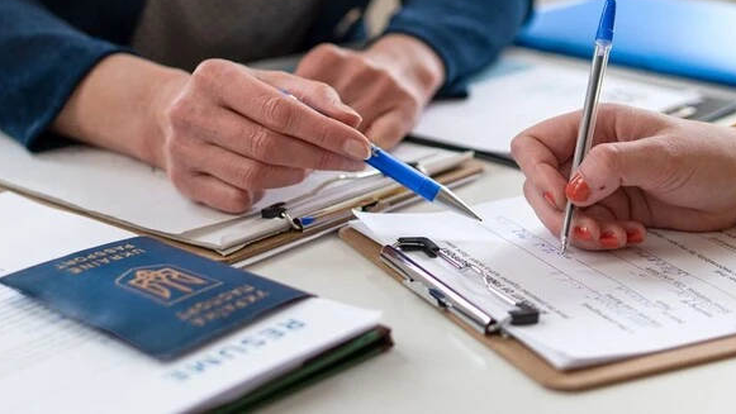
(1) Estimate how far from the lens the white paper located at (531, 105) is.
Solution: 46.0 in.
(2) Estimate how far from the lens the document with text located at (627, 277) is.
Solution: 33.9 in.
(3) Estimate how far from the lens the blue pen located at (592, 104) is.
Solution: 35.1 in.
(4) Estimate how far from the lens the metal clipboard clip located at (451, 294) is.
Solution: 32.9 in.
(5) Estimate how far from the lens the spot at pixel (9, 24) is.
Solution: 44.1 in.
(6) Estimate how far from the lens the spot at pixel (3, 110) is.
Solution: 43.6 in.
